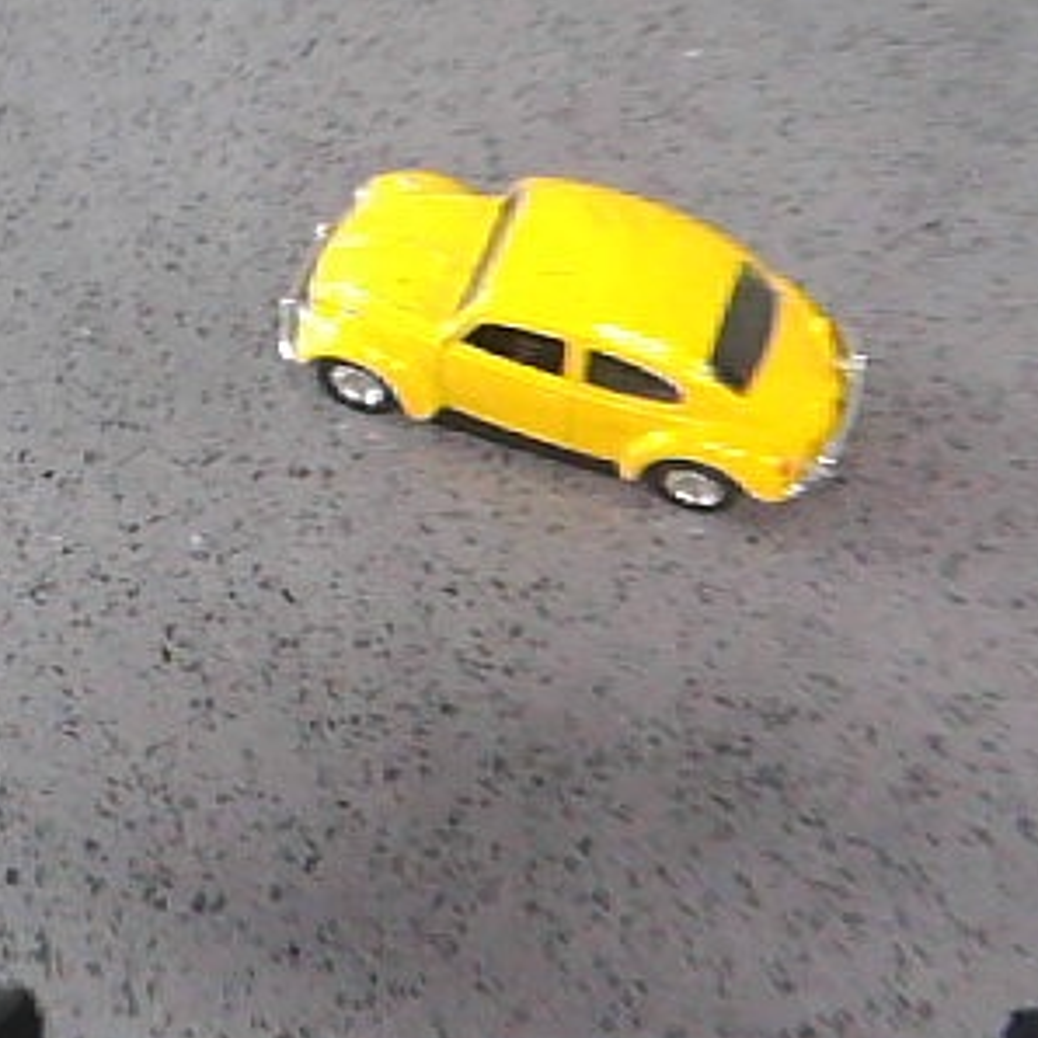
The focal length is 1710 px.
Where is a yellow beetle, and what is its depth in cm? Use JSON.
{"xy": [579, 322], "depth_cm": 30.7}
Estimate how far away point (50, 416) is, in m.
0.339
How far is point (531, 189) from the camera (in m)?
0.319
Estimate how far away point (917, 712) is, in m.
0.315
